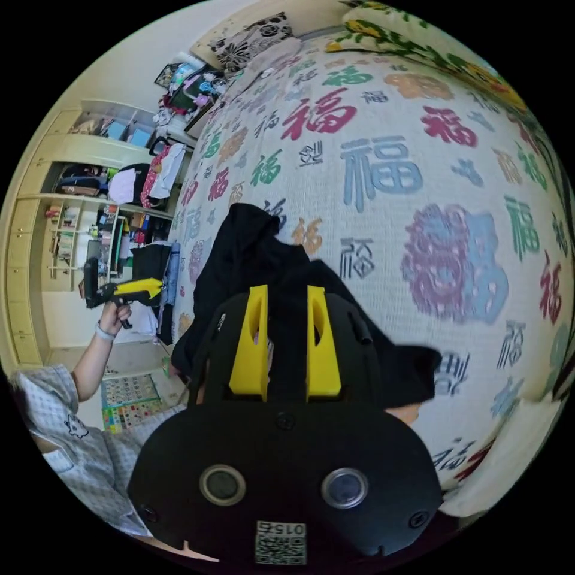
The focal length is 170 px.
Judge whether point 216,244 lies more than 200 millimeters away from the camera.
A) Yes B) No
A) Yes
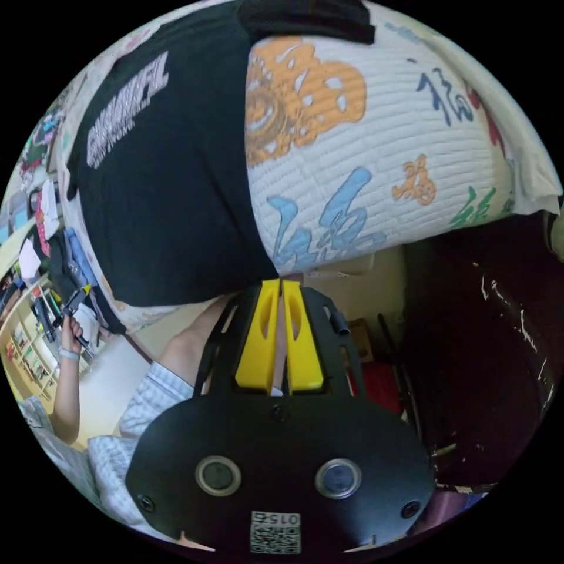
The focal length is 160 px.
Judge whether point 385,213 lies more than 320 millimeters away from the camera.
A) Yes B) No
B) No
